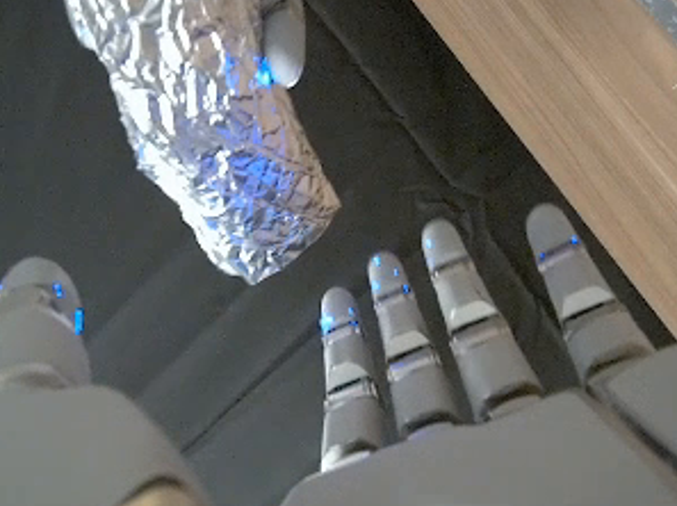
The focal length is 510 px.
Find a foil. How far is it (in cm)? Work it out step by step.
Position in the image: (167, 21)
Edge pixels: (115, 91), (259, 22)
Apparent span = sqrt((259 - 115)^2 + (91 - 22)^2) = 160 px
Real span: about 5.3 cm
Depth = focal length * real span / apparent span = 510 * 5.3 / 160 = 16.9 cm
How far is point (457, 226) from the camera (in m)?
0.544
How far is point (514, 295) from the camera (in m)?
0.532
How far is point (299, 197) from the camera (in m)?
0.226
